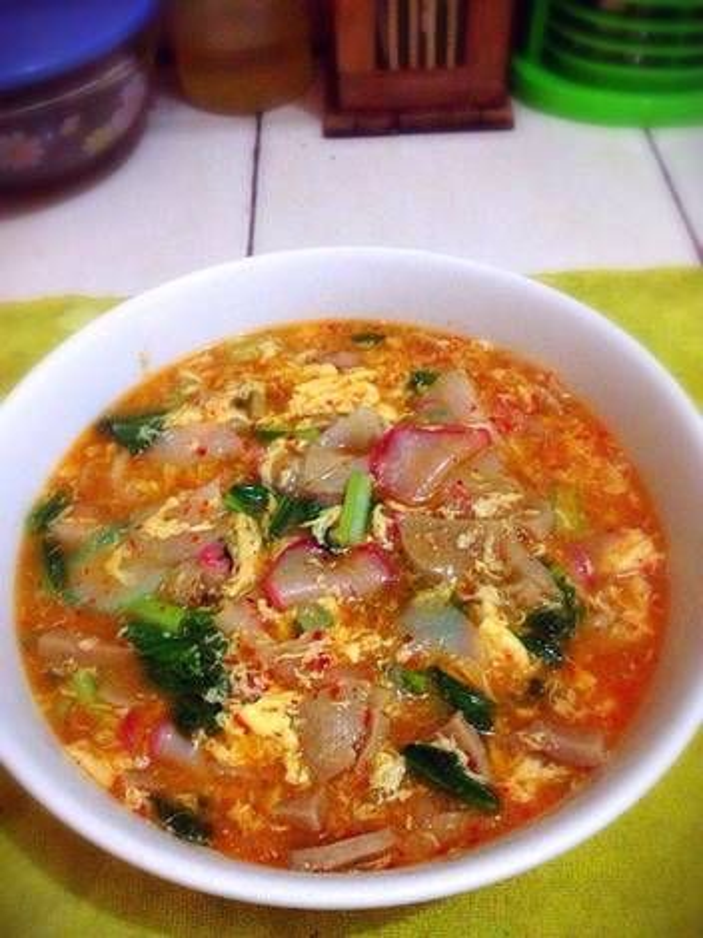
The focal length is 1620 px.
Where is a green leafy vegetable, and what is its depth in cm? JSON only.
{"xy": [182, 659], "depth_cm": 41.9}
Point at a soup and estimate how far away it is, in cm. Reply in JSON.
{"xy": [342, 597], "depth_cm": 43.2}
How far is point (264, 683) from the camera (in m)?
0.416
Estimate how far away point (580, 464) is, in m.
0.467
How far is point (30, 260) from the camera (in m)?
0.630
